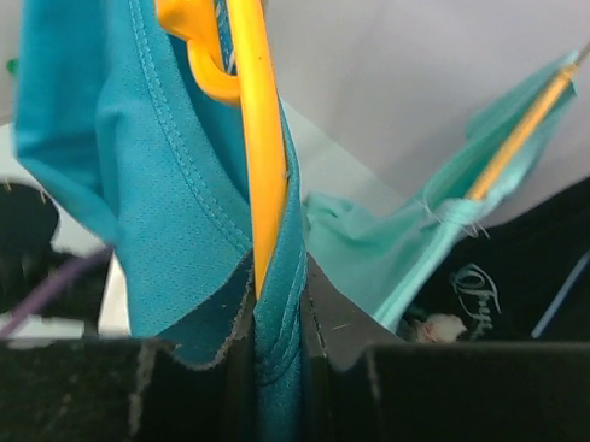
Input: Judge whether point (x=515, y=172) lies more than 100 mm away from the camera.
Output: yes
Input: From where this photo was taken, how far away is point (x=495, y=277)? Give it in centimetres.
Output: 49.1
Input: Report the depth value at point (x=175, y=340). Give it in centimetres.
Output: 7.7
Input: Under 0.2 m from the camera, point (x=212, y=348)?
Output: yes
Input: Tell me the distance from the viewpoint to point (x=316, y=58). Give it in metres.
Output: 0.828
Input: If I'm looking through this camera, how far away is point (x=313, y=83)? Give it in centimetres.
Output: 86.6
